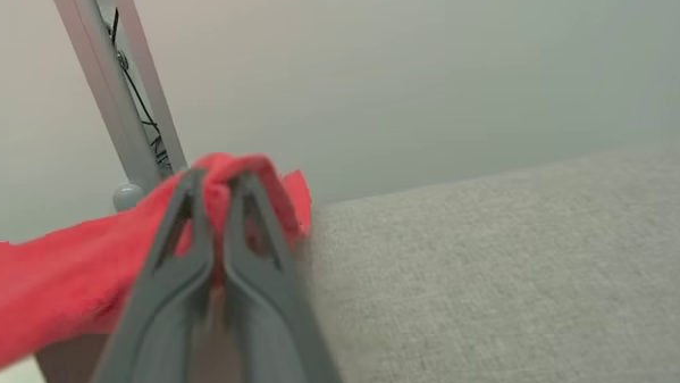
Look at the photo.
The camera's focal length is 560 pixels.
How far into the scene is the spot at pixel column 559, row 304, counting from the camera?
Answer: 24.2 cm.
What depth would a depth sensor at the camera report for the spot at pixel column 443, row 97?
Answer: 60.4 cm.
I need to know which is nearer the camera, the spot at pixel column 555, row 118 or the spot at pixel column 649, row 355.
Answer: The spot at pixel column 649, row 355.
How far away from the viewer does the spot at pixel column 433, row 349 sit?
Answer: 22.8 cm.
